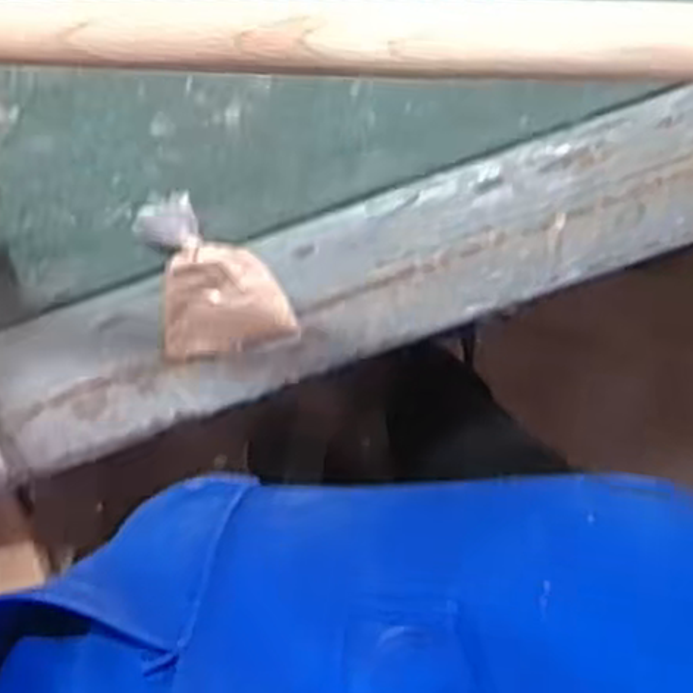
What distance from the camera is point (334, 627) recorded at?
277 mm

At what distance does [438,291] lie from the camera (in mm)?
618

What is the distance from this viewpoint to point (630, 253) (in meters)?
0.623

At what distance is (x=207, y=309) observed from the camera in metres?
0.598

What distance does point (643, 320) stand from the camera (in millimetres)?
1275

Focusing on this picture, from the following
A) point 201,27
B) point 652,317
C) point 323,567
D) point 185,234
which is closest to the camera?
point 323,567

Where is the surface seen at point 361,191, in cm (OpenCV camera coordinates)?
(0.8, -8.4, 60.5)

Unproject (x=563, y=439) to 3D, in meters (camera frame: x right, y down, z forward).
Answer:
(0.256, 0.110, 1.303)

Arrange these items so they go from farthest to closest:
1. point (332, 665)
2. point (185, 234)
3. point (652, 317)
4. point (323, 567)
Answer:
point (652, 317), point (185, 234), point (323, 567), point (332, 665)

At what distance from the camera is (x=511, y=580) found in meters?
0.291

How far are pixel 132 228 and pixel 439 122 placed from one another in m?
0.177

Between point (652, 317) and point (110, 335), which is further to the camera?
point (652, 317)

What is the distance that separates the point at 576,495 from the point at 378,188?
317 millimetres

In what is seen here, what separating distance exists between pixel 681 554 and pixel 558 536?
33mm

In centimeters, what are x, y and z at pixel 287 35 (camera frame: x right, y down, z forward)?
(-1.9, -9.8, 35.1)

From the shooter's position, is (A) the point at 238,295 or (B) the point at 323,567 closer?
(B) the point at 323,567

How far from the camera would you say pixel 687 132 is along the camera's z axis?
2.019ft

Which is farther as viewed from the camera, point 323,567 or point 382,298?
point 382,298

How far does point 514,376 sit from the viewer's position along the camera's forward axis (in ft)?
4.188

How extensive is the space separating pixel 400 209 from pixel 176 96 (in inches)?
5.33

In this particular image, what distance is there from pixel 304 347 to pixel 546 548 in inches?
13.01

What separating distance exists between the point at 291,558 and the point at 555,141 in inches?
14.96

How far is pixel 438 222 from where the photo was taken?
2.018 feet
